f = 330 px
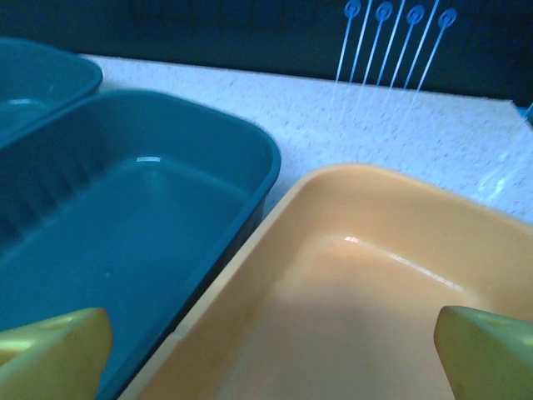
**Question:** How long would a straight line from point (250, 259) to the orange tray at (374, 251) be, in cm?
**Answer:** 11.3

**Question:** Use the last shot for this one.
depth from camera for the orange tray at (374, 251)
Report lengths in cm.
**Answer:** 23.4

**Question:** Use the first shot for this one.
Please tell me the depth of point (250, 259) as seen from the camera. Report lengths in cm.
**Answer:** 16.1

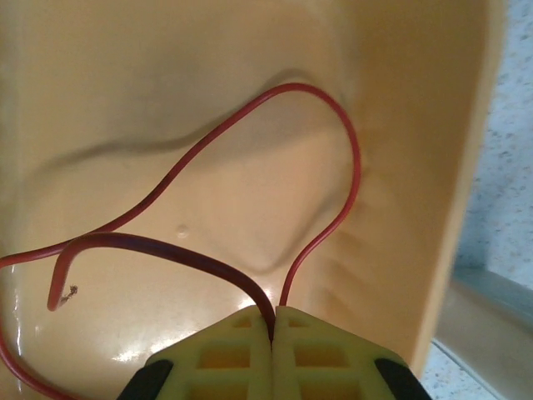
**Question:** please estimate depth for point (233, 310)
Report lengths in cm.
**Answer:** 15.6

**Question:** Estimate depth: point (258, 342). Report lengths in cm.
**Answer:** 7.0

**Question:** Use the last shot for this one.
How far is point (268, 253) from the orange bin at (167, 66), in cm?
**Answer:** 9.1

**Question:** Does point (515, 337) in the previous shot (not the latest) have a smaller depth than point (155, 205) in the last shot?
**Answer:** yep

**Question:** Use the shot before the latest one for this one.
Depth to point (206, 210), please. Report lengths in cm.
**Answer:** 25.7

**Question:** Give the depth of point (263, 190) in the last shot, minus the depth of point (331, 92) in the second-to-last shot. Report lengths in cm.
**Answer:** -26.4

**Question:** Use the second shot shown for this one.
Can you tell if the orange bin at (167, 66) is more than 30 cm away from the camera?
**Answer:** nope

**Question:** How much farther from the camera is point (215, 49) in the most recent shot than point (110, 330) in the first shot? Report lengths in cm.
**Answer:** 3.4

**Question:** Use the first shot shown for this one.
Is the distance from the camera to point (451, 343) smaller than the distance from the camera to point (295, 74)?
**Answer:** yep

